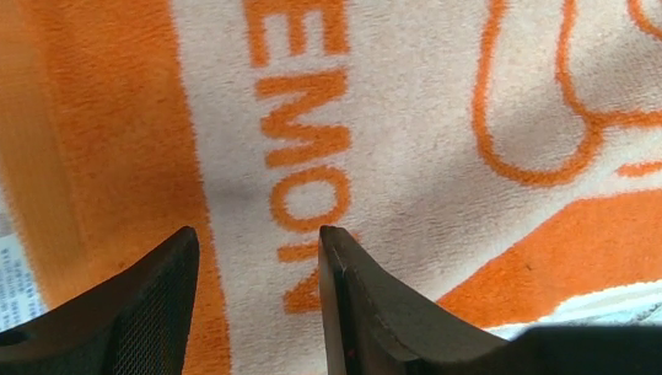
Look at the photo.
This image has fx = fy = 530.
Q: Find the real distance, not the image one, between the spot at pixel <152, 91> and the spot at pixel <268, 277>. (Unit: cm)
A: 7.2
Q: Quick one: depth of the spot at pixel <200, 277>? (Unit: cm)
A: 17.0
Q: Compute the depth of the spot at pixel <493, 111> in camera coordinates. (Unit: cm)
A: 18.1
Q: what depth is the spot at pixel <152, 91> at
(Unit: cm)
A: 14.3
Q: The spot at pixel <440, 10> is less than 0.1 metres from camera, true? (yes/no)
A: No.
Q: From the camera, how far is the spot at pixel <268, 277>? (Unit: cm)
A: 17.7
